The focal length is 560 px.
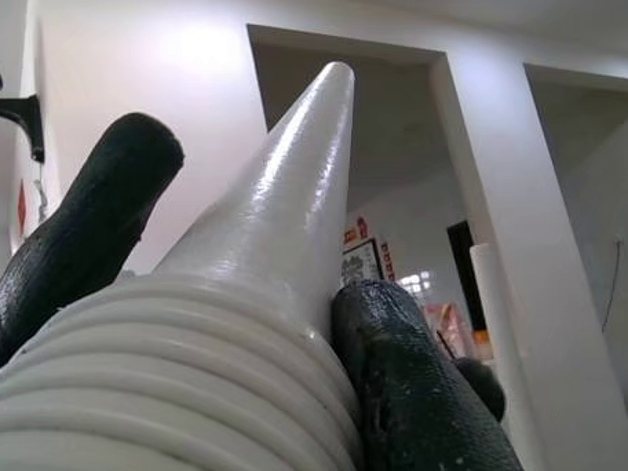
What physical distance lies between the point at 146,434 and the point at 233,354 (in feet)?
0.043

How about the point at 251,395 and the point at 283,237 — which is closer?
the point at 251,395

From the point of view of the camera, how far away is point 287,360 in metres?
0.064

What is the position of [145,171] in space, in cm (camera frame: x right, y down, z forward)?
(-3.2, -1.2, 10.3)

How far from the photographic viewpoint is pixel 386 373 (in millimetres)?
68

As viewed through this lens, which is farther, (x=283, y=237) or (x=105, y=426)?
(x=283, y=237)

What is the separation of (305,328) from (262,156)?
6.5 centimetres

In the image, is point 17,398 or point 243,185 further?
point 243,185

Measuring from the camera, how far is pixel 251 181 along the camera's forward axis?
0.114 metres

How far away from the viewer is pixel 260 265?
0.280 feet

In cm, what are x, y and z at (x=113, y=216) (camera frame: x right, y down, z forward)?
(-3.8, -0.4, 10.3)

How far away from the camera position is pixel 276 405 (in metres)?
0.063

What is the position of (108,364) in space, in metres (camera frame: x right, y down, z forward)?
(-0.025, 0.016, 0.066)

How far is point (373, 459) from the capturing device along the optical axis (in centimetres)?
6.4

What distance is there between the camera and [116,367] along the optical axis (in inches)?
2.60

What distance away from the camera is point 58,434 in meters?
0.061

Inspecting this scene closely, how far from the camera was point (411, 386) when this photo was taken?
0.216ft

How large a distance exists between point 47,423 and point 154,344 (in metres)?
0.015

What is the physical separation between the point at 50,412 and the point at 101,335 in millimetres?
11
